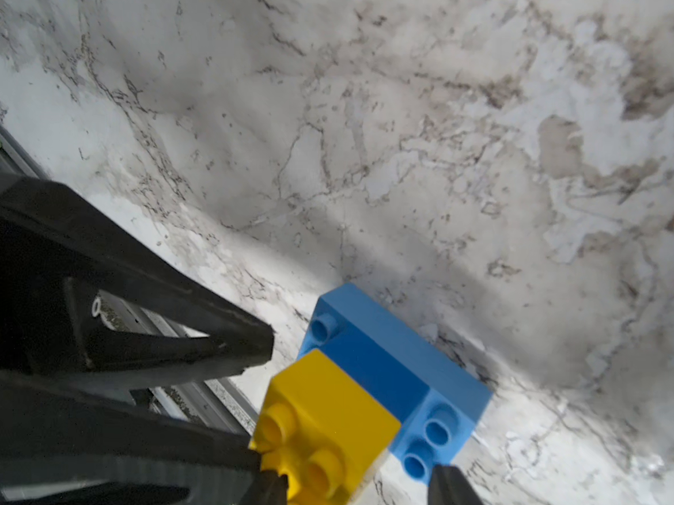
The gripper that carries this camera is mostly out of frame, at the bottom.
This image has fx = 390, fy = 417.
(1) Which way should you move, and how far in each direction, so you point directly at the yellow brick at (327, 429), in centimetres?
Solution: left by 0.5 cm / up by 1.9 cm
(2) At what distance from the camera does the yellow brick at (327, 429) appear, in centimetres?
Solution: 8.8 cm
